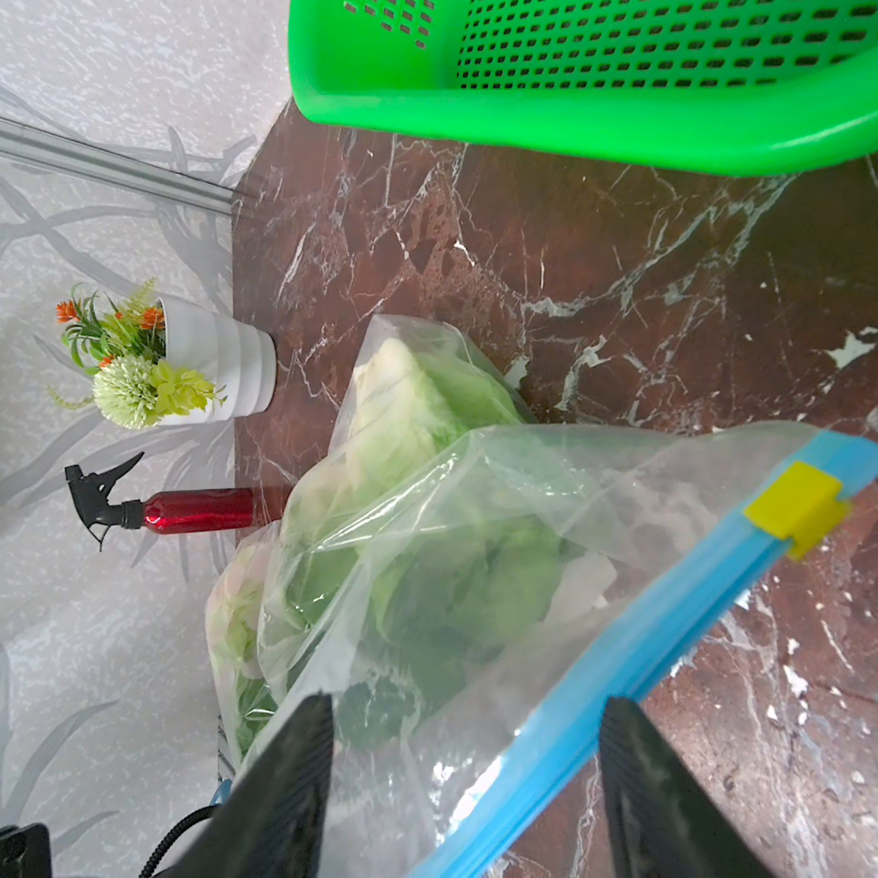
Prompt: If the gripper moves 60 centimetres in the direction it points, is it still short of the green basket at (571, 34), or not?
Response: no

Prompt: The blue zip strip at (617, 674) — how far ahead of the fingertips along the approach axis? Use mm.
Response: 10 millimetres

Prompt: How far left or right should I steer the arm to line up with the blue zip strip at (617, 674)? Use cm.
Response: right by 3.1 centimetres

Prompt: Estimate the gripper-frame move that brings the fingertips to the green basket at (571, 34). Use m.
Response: right by 0.054 metres; up by 0.140 metres; forward by 0.257 metres

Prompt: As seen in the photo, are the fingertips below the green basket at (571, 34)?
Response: yes

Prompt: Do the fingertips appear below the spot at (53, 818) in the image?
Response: no

